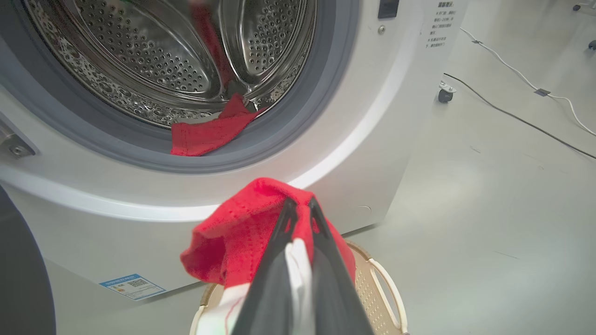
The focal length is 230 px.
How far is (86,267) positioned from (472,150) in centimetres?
105.0

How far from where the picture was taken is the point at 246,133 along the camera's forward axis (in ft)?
0.900

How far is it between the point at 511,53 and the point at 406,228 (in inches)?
56.05

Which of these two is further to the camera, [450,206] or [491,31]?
[491,31]

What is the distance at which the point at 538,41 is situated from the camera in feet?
4.474

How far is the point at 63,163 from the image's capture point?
223mm

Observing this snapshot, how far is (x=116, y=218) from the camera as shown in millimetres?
278

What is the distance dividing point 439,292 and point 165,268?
56.5 centimetres

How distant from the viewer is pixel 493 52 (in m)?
1.248

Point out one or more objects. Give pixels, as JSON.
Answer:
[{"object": "basket", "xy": [377, 288]}]

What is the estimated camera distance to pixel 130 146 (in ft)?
0.778

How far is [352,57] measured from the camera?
240 mm

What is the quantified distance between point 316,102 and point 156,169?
8.12 inches

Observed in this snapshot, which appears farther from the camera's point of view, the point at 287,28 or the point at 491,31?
the point at 491,31

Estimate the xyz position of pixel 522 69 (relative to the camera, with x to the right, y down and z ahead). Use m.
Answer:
(1.165, -0.577, 1.119)

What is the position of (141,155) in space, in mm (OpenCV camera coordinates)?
(-175, -27, 249)

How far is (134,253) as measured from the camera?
13.42 inches

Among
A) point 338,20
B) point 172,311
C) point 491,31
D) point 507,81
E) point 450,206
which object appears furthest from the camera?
point 491,31
